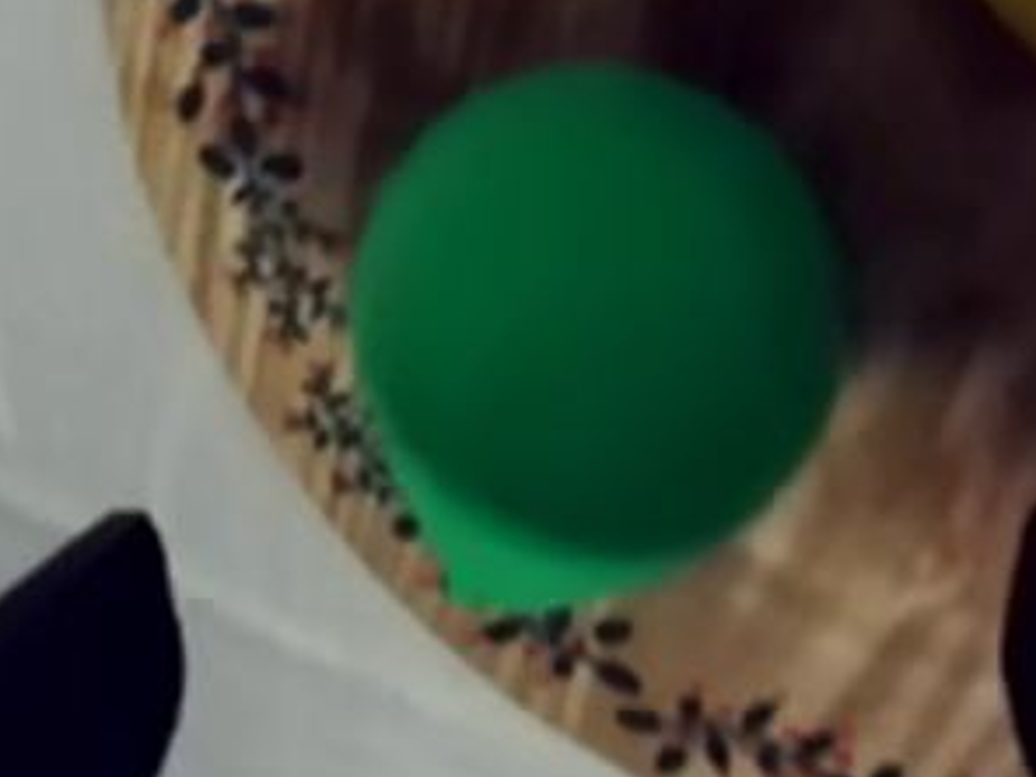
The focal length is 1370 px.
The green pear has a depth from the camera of 15.3cm.
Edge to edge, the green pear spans 6.2cm.
